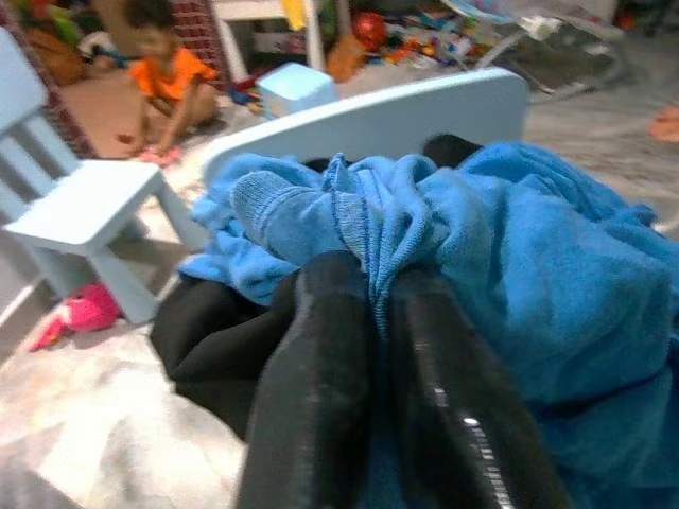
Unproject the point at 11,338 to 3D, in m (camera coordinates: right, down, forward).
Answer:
(-0.796, 0.203, 1.032)

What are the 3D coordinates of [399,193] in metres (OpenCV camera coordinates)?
(0.014, -0.015, 0.106)

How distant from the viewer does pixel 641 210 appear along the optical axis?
0.193 meters

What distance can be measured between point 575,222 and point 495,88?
38.1 centimetres

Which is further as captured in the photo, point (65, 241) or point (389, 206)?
point (65, 241)

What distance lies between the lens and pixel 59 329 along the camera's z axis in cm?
102.0

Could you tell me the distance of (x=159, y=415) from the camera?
905mm

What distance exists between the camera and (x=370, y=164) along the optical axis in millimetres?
132

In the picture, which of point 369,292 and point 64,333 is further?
point 64,333

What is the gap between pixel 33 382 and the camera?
0.994m

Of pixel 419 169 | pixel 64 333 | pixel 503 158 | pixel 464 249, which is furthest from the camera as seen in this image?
pixel 64 333

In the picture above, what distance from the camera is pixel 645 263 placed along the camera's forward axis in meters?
0.103

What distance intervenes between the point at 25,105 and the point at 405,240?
116.9cm

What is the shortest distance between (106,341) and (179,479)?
412 mm

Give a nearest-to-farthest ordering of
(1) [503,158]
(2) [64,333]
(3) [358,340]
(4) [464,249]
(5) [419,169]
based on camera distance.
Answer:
(3) [358,340], (4) [464,249], (5) [419,169], (1) [503,158], (2) [64,333]

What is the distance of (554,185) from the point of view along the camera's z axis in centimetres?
16.2

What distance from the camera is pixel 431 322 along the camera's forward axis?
6.7 cm

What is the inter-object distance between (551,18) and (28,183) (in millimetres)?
1515

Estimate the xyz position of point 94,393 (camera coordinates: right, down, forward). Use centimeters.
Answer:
(-55.1, 31.1, 95.5)

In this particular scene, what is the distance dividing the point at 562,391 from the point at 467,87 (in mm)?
389

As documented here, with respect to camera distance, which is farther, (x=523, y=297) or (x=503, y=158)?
(x=503, y=158)

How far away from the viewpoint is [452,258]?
0.299 feet

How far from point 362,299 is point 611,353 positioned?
71 mm
